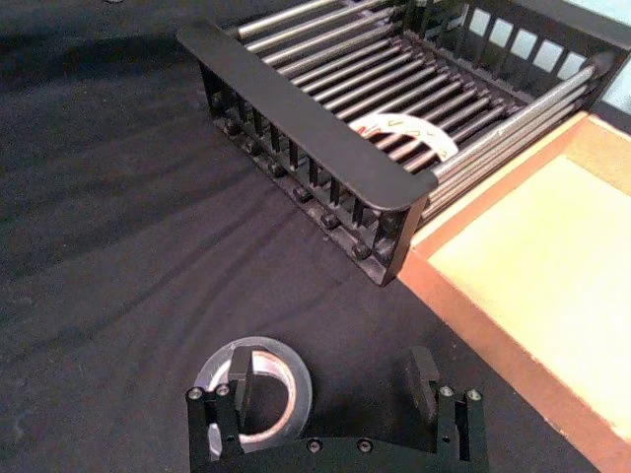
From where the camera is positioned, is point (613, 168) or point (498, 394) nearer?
point (498, 394)

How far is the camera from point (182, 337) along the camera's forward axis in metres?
0.23

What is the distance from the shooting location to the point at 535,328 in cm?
23.5

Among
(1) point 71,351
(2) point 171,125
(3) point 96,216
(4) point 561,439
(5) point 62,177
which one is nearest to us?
(4) point 561,439

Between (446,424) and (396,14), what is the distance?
1.264 feet

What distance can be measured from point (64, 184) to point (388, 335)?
10.70 inches

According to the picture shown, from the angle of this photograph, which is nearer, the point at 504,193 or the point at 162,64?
the point at 504,193

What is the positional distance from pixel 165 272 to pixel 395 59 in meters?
0.30

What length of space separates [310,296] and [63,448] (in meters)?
0.15

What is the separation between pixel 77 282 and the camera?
253 mm

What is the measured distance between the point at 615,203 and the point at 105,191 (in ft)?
1.29

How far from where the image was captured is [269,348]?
202 millimetres

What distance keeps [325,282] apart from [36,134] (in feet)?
0.96

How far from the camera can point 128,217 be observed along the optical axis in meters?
0.28

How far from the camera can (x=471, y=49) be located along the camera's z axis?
38.1 centimetres

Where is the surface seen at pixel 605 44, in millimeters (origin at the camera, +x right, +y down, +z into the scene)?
(202, -139, 270)

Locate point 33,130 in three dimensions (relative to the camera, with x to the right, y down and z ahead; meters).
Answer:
(-0.253, -0.099, 0.341)

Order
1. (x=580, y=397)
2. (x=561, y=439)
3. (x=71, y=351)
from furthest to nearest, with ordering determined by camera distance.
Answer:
(x=71, y=351)
(x=561, y=439)
(x=580, y=397)

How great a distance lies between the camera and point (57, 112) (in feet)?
1.17

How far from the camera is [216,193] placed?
0.30 meters

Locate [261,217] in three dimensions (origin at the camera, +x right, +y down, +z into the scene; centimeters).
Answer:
(-4.1, -1.8, 28.5)

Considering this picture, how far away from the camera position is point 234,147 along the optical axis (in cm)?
32.9

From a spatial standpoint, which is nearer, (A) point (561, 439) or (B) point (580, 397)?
(B) point (580, 397)
